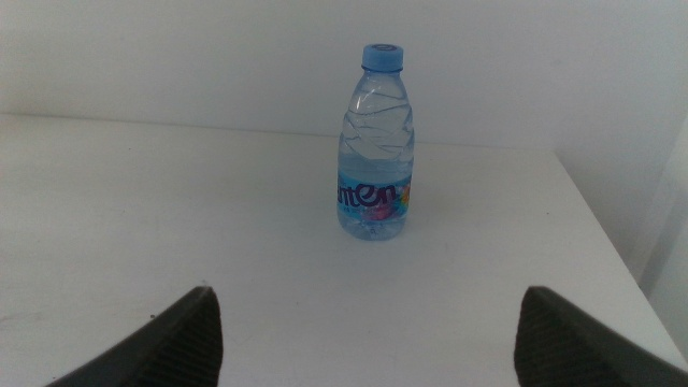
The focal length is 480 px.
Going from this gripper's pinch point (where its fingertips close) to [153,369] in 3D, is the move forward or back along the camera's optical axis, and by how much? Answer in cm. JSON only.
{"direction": "back", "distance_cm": 3.7}

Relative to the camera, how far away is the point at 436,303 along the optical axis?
37.1cm

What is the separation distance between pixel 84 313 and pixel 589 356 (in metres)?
0.347

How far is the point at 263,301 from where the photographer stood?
365 millimetres

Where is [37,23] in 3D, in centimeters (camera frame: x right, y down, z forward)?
(-36.9, -21.3, 59.9)

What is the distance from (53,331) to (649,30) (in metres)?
0.647

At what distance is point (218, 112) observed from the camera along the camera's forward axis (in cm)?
63.9

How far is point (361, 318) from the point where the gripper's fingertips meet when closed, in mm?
242

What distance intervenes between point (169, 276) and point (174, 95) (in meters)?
0.324

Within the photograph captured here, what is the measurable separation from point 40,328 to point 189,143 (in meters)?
0.312

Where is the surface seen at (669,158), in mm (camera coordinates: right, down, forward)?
(422, -48, 619)

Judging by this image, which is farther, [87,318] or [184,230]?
[184,230]

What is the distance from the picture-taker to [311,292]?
0.376m

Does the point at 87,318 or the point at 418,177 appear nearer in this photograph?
the point at 87,318

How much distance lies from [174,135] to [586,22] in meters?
0.506

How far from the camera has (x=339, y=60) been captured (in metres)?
0.592

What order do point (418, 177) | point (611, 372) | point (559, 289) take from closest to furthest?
point (611, 372) → point (559, 289) → point (418, 177)

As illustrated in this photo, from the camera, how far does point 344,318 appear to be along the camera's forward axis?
35.3 centimetres

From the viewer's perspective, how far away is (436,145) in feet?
2.077

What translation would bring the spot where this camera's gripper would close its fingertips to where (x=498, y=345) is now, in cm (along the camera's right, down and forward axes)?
(10.4, 7.1, 21.8)

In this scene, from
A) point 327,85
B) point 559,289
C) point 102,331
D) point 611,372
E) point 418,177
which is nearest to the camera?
point 611,372

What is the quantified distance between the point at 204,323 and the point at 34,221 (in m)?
0.416

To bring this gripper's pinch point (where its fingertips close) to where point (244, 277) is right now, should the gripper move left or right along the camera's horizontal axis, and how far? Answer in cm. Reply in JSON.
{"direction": "left", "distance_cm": 8.1}

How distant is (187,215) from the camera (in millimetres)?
462

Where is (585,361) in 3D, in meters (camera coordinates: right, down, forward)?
(0.045, 0.030, 0.089)

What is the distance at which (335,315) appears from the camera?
1.166ft

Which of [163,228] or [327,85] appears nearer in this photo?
[163,228]
